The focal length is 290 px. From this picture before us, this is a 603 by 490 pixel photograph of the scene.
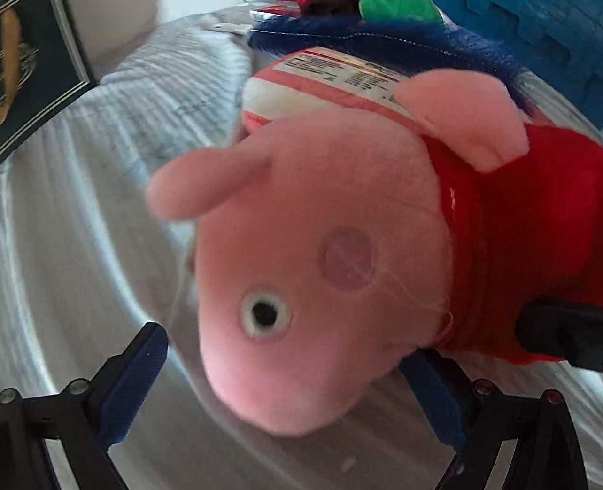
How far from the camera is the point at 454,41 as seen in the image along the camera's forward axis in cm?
17.7

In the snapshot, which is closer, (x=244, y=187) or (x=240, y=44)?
(x=244, y=187)

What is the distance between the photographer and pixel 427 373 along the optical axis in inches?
3.32

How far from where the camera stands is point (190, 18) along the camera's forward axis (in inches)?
14.25

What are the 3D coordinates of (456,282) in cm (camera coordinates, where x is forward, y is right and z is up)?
(7.6, 4.6, -1.1)

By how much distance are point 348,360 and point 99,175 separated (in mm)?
197

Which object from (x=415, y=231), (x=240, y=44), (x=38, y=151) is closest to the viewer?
(x=415, y=231)

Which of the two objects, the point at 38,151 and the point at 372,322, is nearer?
the point at 372,322

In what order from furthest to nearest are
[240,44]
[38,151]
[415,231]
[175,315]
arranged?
1. [240,44]
2. [38,151]
3. [175,315]
4. [415,231]

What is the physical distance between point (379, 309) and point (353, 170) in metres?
0.037

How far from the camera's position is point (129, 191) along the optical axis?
0.156 metres

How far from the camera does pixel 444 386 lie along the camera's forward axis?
73 millimetres

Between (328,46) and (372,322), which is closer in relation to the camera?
(372,322)

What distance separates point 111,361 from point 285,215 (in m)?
0.072

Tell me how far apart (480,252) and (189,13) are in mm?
571

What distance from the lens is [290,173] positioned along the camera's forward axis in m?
0.075

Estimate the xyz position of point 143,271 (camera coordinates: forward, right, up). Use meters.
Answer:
(0.127, -0.078, -0.013)

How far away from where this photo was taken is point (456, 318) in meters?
0.079

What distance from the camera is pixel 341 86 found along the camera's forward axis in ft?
0.445

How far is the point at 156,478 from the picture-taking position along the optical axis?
0.261ft

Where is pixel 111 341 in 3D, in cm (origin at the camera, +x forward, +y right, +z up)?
(10.8, -8.8, -4.6)

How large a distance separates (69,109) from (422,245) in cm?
35.8

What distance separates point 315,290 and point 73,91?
14.05 inches
